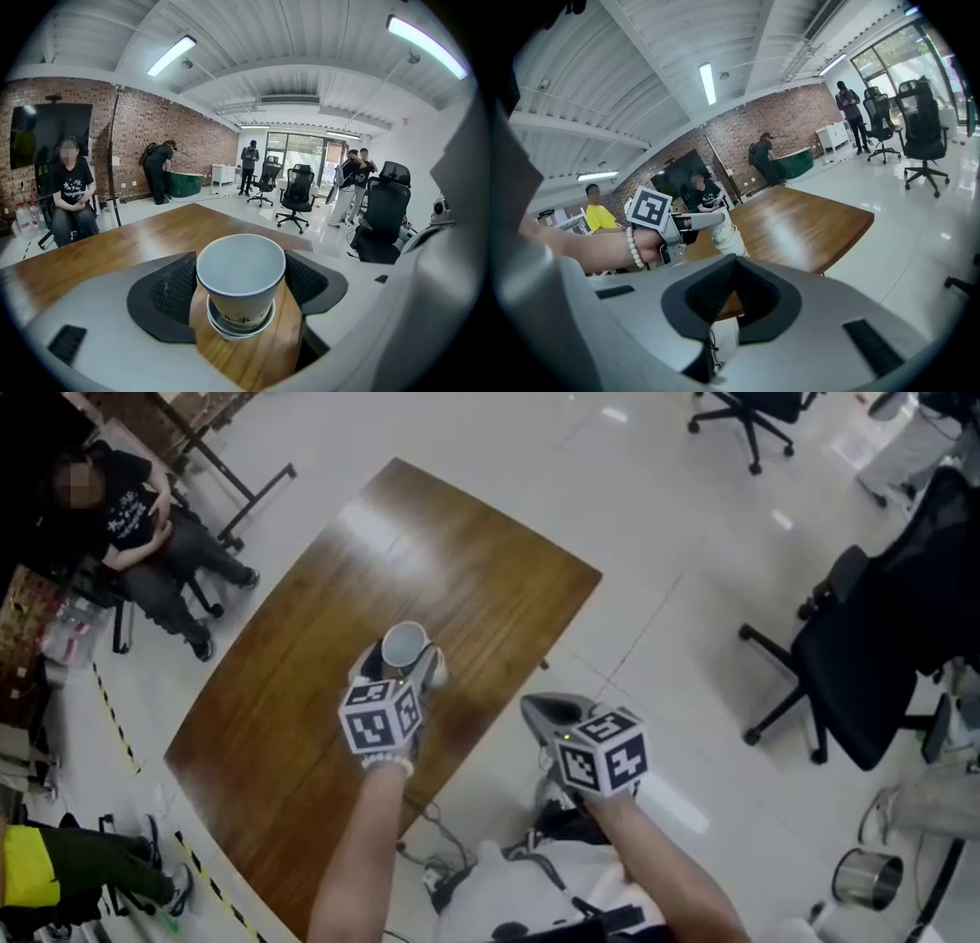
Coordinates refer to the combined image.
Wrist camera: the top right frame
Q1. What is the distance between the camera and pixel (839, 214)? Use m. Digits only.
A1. 0.272

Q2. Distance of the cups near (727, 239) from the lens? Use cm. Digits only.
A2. 27.1

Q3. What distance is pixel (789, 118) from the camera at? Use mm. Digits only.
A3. 3043

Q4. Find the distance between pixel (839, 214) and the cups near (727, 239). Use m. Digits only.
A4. 0.334

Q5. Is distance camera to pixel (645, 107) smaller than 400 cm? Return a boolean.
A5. true

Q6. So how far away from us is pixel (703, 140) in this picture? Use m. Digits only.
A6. 3.005

